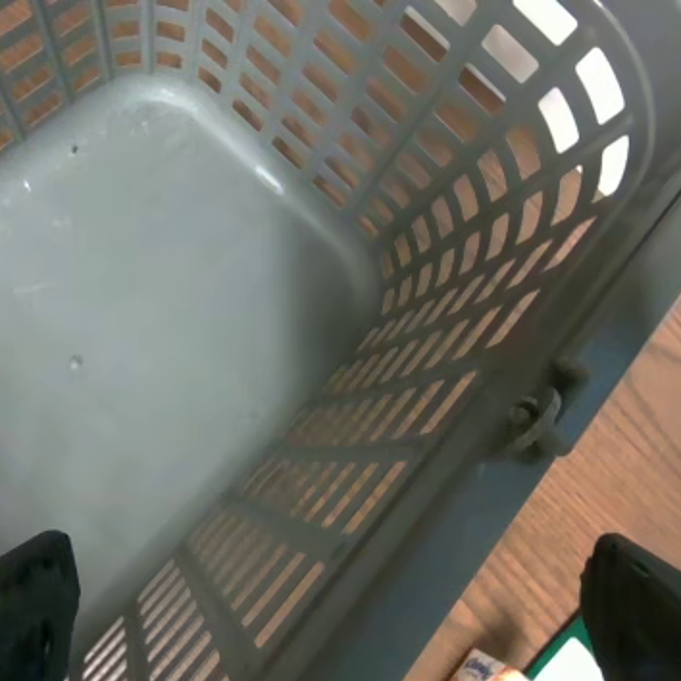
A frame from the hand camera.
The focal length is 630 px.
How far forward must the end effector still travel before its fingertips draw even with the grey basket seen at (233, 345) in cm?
~27.8 cm
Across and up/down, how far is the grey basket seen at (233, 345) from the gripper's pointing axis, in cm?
5.8 cm to the left / 9.7 cm down
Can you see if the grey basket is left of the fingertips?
yes
